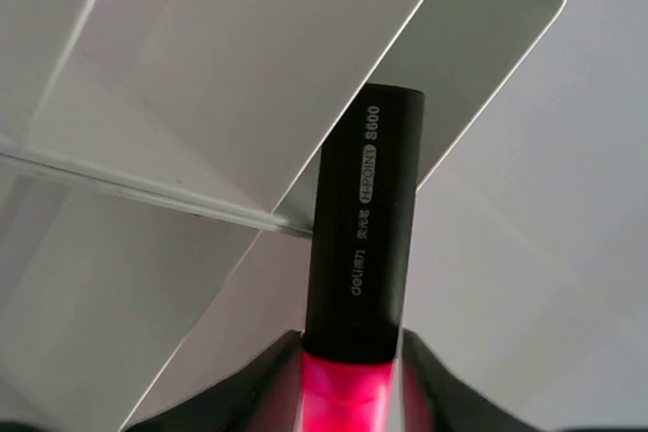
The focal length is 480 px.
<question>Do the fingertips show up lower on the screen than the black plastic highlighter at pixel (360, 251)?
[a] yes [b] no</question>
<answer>[a]</answer>
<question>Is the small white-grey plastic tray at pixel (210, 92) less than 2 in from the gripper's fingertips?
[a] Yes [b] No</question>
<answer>[b]</answer>
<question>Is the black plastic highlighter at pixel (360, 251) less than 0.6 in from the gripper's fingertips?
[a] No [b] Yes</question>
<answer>[a]</answer>
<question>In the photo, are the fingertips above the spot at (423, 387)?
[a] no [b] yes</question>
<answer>[b]</answer>
